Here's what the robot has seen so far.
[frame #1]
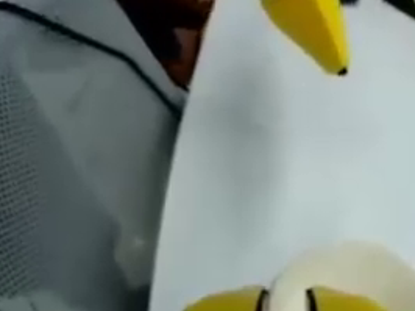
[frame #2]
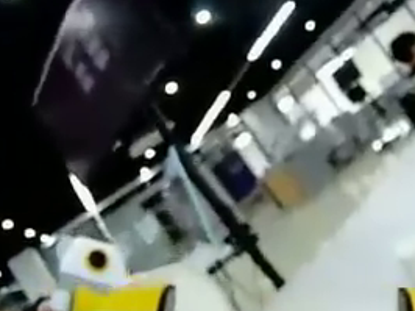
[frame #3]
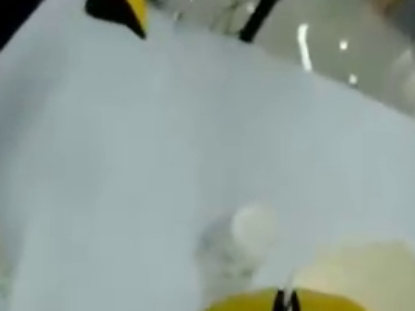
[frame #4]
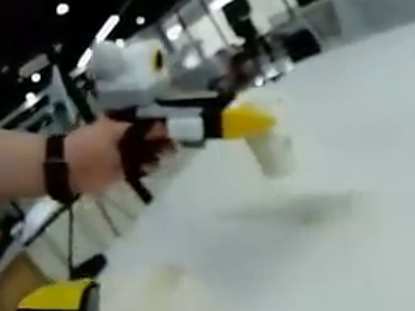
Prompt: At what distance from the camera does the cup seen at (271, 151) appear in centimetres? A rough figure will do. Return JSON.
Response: {"answer_cm": 32}

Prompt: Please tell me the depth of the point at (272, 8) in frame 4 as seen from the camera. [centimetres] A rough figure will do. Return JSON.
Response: {"answer_cm": 517}

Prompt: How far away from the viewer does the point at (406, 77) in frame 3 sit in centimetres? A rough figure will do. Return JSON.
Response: {"answer_cm": 325}

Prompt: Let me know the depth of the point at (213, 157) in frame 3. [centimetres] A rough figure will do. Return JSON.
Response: {"answer_cm": 43}

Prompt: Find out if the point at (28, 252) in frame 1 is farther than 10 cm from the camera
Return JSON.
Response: {"answer": true}

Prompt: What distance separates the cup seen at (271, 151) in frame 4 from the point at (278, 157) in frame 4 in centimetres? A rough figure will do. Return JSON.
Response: {"answer_cm": 1}

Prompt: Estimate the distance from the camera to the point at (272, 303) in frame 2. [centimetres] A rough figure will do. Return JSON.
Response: {"answer_cm": 65}

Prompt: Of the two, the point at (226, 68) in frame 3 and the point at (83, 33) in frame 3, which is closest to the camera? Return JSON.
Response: {"answer": "point at (83, 33) in frame 3"}

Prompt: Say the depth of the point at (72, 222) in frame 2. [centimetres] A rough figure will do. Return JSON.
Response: {"answer_cm": 605}

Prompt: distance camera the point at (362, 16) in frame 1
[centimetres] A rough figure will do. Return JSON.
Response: {"answer_cm": 39}

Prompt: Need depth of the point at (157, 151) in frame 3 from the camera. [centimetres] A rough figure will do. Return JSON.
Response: {"answer_cm": 40}

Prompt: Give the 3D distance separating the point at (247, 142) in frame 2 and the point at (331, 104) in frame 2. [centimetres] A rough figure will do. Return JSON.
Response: {"answer_cm": 148}

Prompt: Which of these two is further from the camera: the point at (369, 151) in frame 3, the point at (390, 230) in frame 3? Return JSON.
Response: {"answer": "point at (369, 151) in frame 3"}

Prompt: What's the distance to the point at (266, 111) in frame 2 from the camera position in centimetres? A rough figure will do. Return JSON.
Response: {"answer_cm": 515}

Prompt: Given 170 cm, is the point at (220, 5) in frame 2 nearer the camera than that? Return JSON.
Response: {"answer": false}

